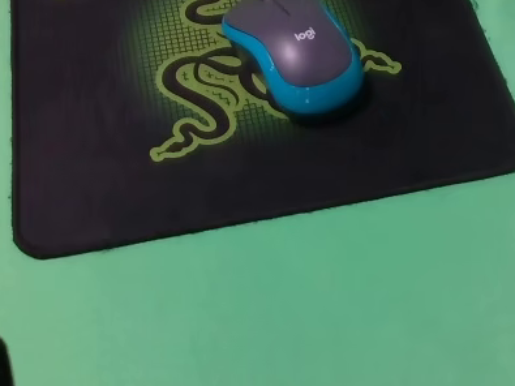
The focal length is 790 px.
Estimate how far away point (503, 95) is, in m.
0.45
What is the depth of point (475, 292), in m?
0.38
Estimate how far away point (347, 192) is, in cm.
41.3
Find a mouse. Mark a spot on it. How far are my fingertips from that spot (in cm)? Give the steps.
Where the fingertips would meet: at (334, 383), depth ≈ 12.4 cm
Mouse: at (307, 56), depth ≈ 41.7 cm
Forward = object depth − fingertip depth = 41.7 − 12.4 = 29.3 cm
Right of the fingertips ≈ -0.6 cm
Down from the fingertips ≈ -10.1 cm
Straight-line distance = √(forward² + right² + down²) = √(29.3² + (-0.6)² + (-10.1)²) = 31.0 cm
